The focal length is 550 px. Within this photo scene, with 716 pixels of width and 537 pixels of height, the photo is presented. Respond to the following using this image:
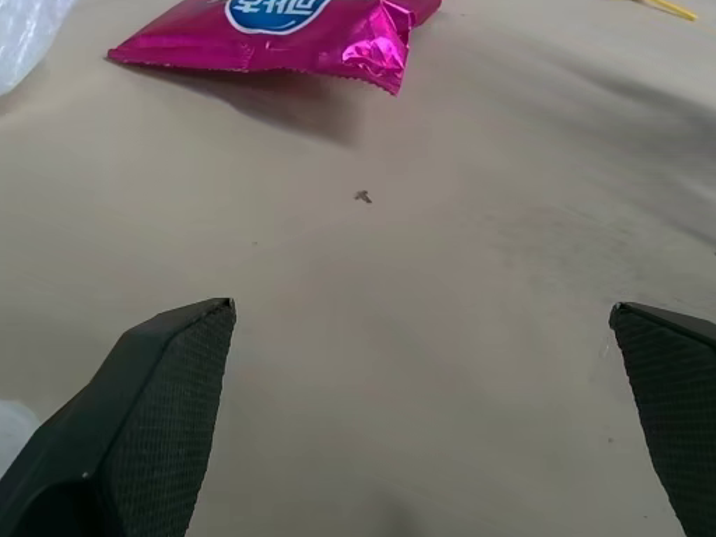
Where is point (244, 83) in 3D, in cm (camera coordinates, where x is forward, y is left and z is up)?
(22.6, 4.6, 7.6)

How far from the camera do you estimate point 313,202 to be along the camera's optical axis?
184mm

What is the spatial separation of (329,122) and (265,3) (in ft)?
0.20

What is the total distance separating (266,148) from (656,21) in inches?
12.87

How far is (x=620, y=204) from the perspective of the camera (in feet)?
0.70

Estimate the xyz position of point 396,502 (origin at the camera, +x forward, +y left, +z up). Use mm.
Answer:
(113, -8, -48)

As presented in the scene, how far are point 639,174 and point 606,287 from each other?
7.9 cm

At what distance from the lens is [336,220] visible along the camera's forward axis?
0.589 ft

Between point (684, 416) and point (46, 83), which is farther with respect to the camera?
point (46, 83)

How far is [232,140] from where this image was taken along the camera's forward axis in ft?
0.65

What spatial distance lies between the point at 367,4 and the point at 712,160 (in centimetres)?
17.2

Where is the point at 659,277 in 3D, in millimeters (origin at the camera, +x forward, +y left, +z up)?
(187, -103, -3)

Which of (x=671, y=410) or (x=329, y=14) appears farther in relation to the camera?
(x=329, y=14)

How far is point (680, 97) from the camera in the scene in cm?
29.2

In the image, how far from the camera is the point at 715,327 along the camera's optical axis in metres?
0.08

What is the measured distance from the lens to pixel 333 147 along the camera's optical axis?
20.5cm

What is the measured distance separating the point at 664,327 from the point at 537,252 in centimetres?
10.4

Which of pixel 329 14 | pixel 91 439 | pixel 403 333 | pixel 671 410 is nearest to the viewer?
pixel 91 439

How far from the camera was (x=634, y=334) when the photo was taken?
9.2 cm

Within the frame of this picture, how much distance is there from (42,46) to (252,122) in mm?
86

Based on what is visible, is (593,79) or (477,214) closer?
(477,214)

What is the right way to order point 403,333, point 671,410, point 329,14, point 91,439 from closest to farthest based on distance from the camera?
point 91,439, point 671,410, point 403,333, point 329,14

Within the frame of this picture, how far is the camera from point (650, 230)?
205mm
